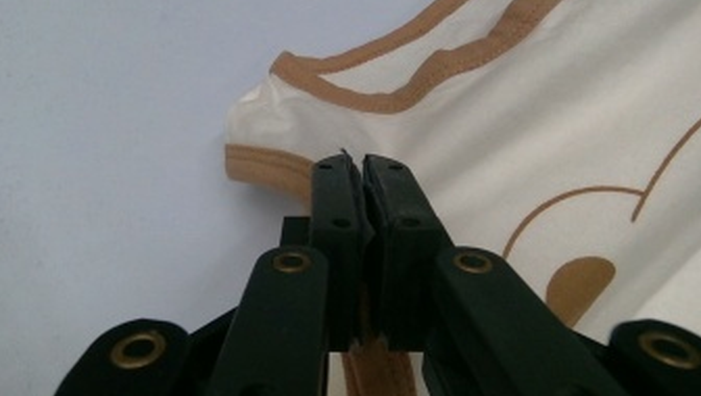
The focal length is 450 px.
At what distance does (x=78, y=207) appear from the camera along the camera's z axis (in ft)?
0.54

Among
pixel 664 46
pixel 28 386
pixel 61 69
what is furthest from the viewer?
pixel 61 69

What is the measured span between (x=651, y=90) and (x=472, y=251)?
0.412 feet

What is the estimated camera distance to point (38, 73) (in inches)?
7.61

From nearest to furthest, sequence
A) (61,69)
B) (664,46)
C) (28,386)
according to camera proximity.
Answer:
1. (28,386)
2. (664,46)
3. (61,69)

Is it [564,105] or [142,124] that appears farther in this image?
[142,124]

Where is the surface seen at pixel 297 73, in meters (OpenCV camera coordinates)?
(-0.022, -0.050, 0.182)

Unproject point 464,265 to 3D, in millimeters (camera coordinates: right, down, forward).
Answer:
(18, 11, 75)

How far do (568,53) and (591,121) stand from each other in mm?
32

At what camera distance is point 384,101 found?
0.550ft

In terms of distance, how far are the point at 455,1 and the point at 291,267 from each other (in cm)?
16.6

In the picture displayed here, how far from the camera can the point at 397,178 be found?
9.7cm

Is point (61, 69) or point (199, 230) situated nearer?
point (199, 230)

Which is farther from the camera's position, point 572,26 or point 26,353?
point 572,26

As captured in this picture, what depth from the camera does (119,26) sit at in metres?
0.20

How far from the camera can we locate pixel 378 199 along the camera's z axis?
93 millimetres

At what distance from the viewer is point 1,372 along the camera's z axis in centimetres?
14.0

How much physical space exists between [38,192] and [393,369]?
153 millimetres

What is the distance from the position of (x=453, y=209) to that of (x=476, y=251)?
59mm

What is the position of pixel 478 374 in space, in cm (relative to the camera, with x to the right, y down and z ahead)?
(1.7, 2.4, 6.2)

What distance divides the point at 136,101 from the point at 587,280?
0.17 m

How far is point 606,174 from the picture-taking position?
5.60 inches

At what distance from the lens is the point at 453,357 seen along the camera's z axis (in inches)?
2.96
